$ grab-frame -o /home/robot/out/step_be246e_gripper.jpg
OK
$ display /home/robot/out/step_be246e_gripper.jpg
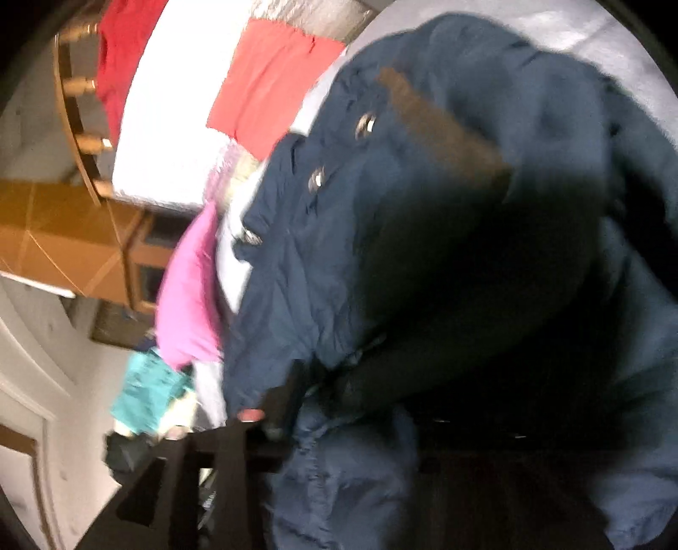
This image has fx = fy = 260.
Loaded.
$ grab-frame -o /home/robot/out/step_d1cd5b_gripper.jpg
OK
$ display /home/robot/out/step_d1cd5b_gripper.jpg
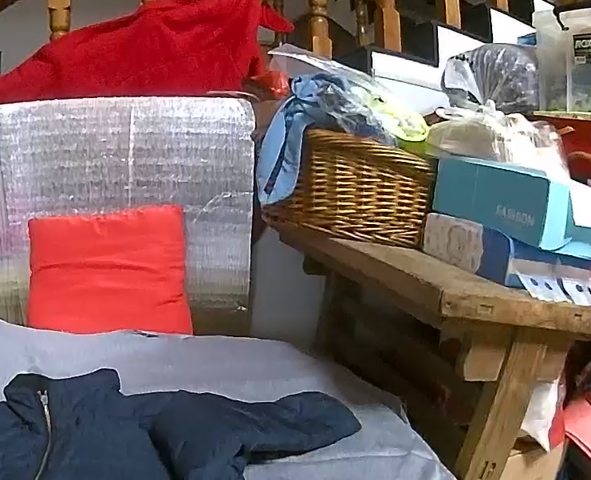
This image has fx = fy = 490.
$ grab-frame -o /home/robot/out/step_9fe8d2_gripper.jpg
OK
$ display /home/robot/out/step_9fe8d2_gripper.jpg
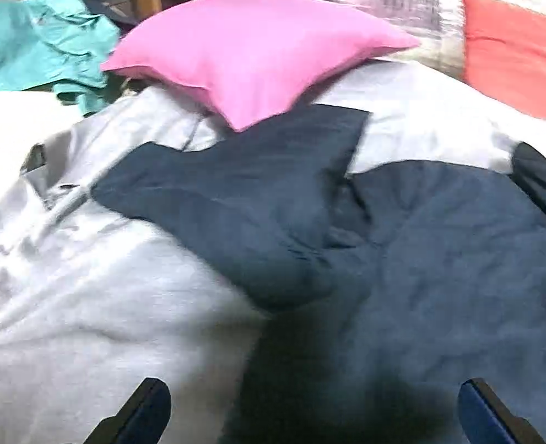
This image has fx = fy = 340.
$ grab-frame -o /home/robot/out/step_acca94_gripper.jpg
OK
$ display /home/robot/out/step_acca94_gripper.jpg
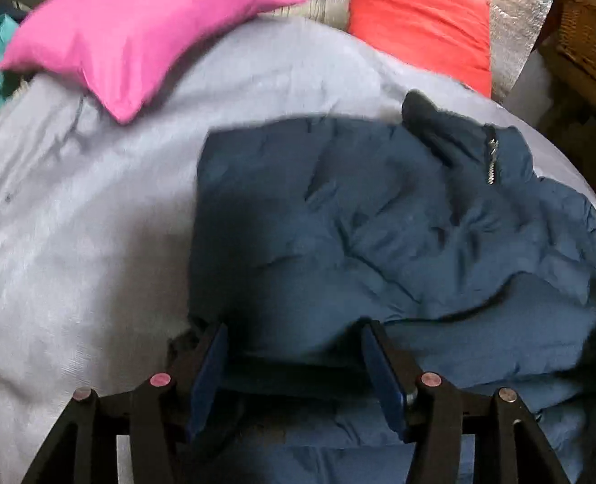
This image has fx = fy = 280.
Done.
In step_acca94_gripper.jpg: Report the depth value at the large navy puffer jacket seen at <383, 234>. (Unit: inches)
about 5.4 inches
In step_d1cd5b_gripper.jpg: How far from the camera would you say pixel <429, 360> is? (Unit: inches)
about 40.1 inches
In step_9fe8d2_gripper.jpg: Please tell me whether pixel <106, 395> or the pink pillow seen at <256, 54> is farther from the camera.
the pink pillow seen at <256, 54>
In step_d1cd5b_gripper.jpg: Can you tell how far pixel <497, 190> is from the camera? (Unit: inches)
about 31.3 inches
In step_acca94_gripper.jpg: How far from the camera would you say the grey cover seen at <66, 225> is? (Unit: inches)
about 7.0 inches
